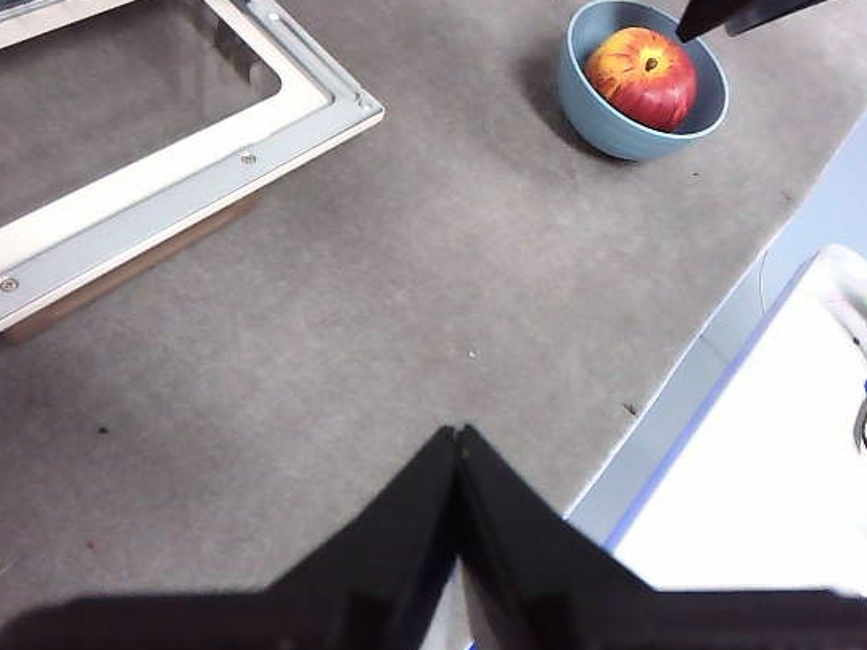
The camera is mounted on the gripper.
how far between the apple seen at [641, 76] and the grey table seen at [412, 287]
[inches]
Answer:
8.1 inches
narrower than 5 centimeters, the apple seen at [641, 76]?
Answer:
nope
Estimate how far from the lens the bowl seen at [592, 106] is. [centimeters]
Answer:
46.0 centimeters
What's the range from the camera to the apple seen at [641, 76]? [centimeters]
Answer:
46.8 centimeters
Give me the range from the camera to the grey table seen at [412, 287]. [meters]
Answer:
0.412 meters
